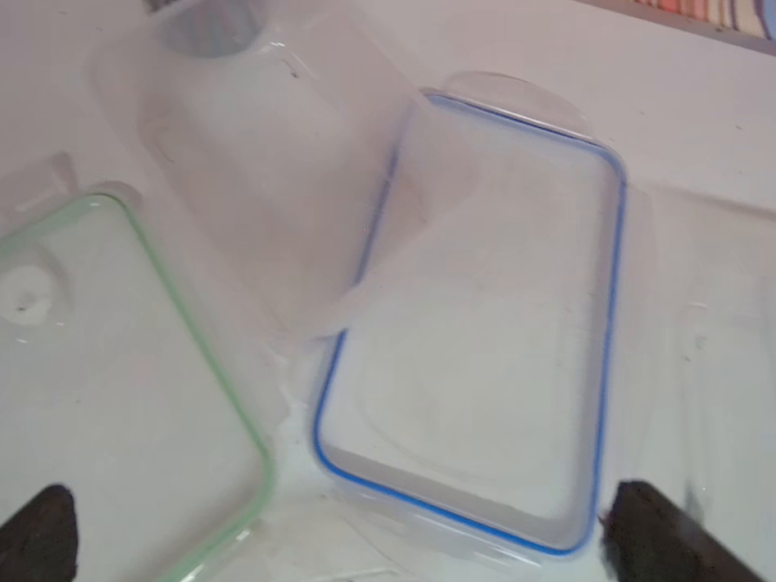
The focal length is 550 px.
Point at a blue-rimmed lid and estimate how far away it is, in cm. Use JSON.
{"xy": [463, 392], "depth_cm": 30.3}
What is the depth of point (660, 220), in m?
0.361
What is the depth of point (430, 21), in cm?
41.1
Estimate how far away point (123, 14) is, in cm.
38.6
